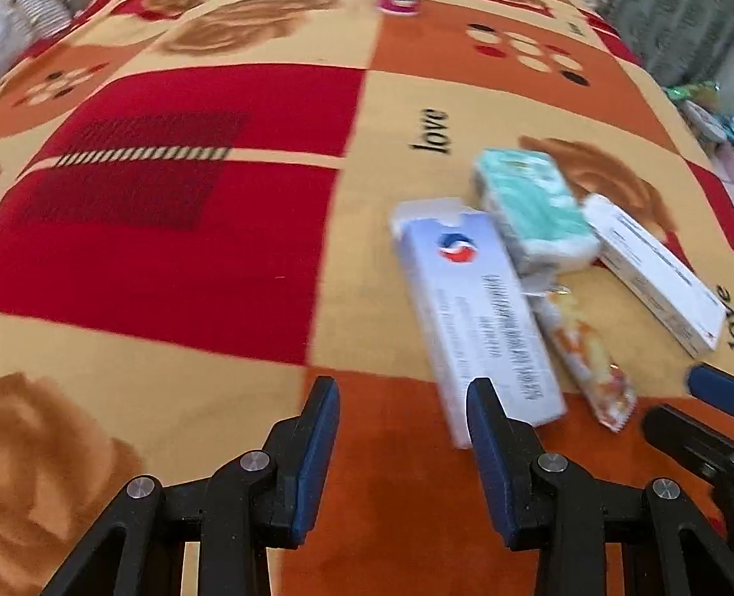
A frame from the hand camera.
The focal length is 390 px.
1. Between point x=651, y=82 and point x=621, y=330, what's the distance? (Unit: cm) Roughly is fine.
47 cm
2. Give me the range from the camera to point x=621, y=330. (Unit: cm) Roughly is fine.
18 cm
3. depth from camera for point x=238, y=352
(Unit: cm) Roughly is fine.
16 cm
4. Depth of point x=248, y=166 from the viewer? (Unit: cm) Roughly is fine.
22 cm
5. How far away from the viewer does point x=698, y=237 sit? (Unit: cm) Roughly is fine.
23 cm
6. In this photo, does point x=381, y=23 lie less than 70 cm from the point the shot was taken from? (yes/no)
yes
